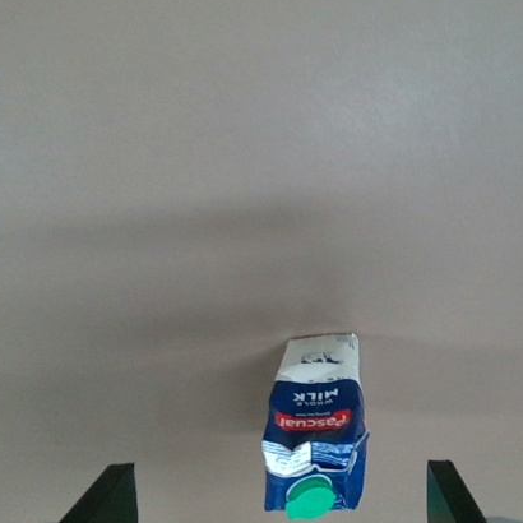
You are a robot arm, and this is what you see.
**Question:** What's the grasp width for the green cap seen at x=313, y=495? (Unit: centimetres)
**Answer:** About 3.2 centimetres, judging by the image.

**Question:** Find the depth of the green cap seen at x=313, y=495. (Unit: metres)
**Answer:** 0.333 metres, roughly.

